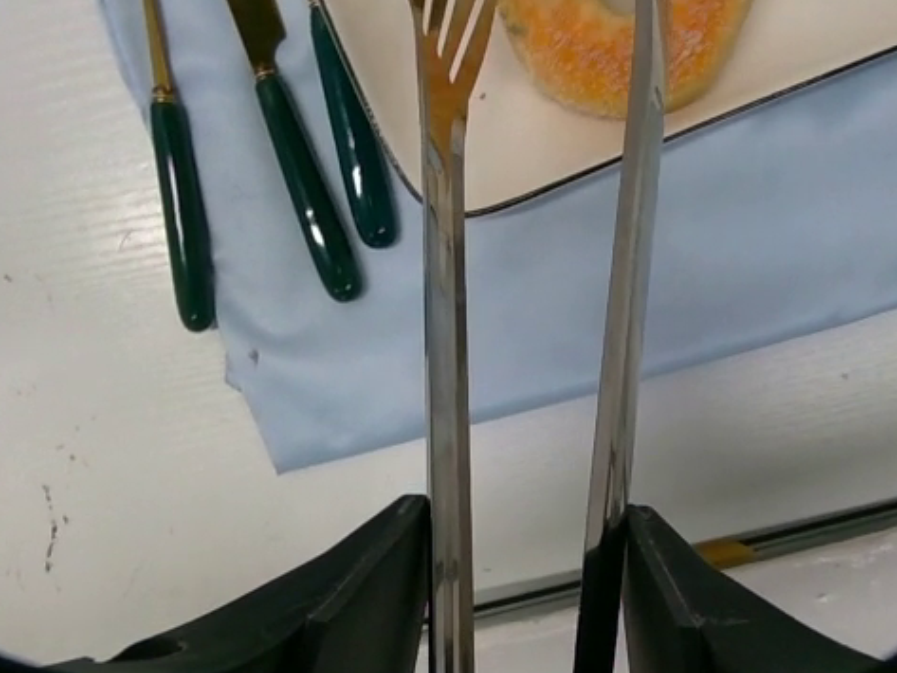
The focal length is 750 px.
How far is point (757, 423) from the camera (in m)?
0.315
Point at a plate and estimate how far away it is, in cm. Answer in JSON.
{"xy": [820, 21], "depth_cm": 25.4}
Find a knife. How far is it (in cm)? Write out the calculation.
Pixel: (365, 173)
Edge pixels: (325, 15), (382, 245)
Span in the image = sqrt((382 - 325)^2 + (245 - 15)^2) = 237 px
Real span: about 7.7 cm
Distance from the camera = focal length * real span / span in the image = 750 * 7.7 / 237 = 24.4 cm
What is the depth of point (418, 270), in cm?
28.6
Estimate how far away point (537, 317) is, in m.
0.292
